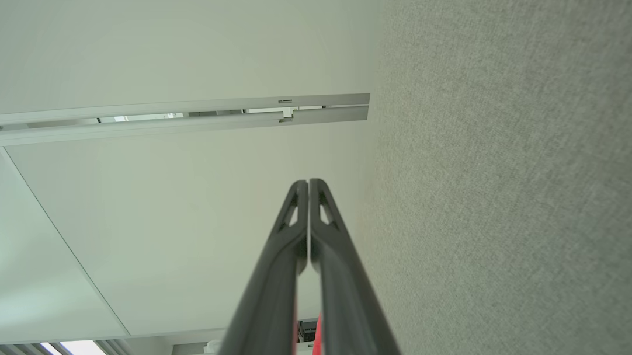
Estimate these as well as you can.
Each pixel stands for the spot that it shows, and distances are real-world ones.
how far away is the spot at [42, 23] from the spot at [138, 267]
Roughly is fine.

80 centimetres

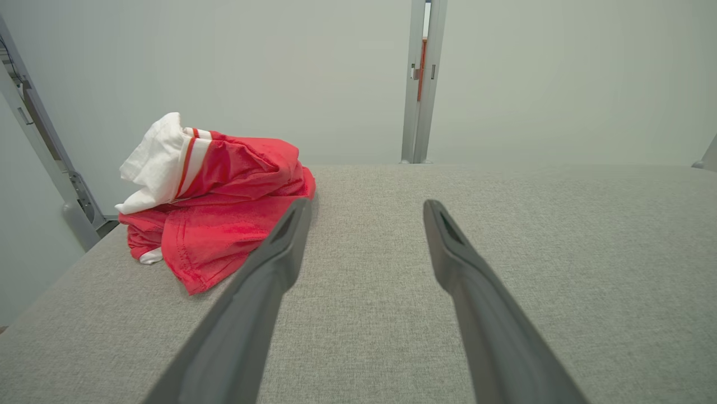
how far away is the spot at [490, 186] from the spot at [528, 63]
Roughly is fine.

50 centimetres

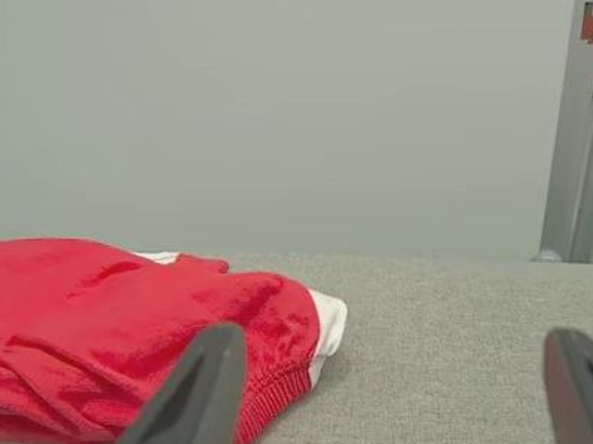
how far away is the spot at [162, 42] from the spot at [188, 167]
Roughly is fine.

13 centimetres

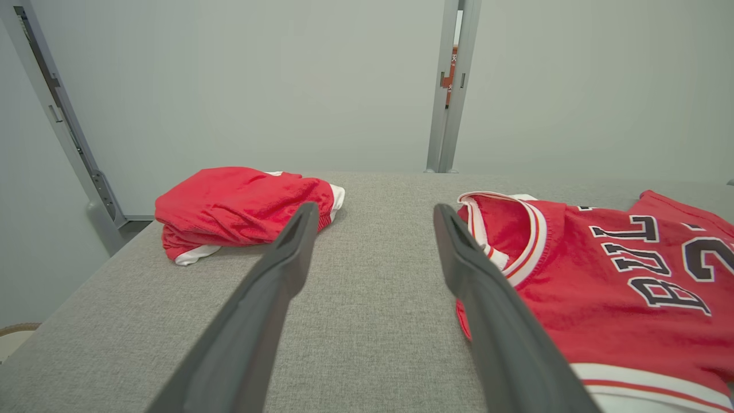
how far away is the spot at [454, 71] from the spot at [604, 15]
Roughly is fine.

36 centimetres

